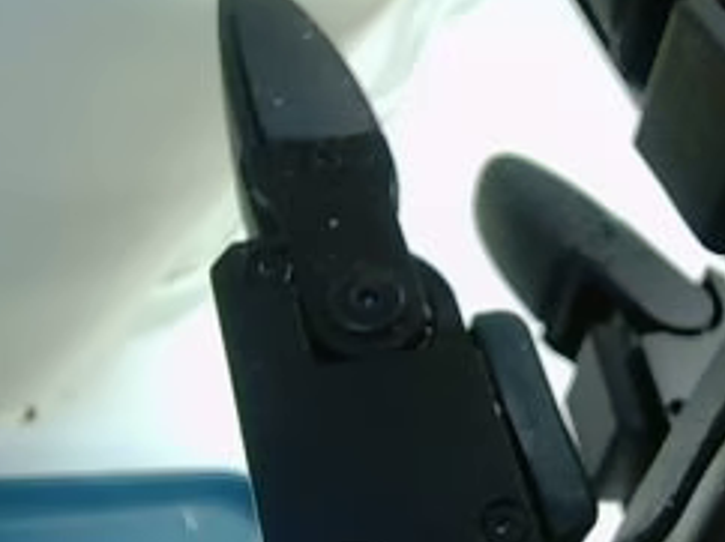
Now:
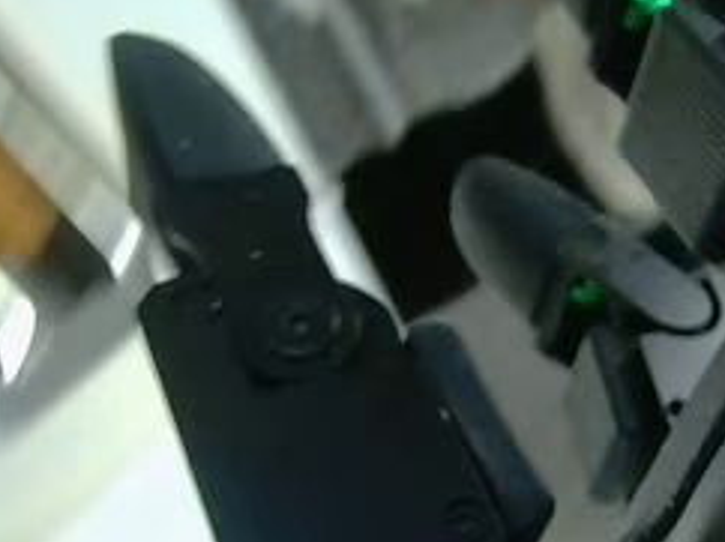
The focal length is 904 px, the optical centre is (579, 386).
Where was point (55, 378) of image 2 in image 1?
out of view
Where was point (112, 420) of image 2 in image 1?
out of view
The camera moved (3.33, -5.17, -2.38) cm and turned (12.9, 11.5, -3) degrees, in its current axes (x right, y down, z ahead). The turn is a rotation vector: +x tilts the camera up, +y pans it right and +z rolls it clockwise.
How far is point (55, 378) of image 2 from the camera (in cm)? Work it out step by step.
Match in image 1: out of view, so can't triangulate
Depth ≈ 17.0 cm
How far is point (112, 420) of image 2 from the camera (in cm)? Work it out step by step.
Match in image 1: out of view, so can't triangulate
Depth ≈ 17.6 cm
